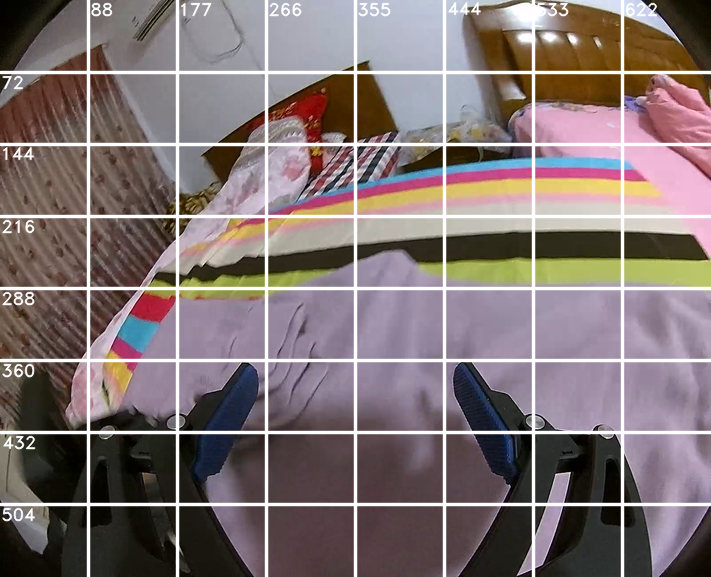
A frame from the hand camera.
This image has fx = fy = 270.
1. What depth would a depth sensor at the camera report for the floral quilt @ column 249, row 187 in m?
Close to 1.292 m.
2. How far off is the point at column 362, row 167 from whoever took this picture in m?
About 1.089 m from the camera.
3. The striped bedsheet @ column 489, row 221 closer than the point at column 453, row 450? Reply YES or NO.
NO
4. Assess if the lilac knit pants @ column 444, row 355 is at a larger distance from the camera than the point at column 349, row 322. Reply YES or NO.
NO
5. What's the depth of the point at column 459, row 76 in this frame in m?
Close to 1.009 m.
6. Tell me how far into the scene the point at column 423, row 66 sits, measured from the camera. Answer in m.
The point at column 423, row 66 sits about 1.027 m away.
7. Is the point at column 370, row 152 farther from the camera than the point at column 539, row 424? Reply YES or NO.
YES
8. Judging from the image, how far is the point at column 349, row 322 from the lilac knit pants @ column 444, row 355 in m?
About 0.077 m apart.
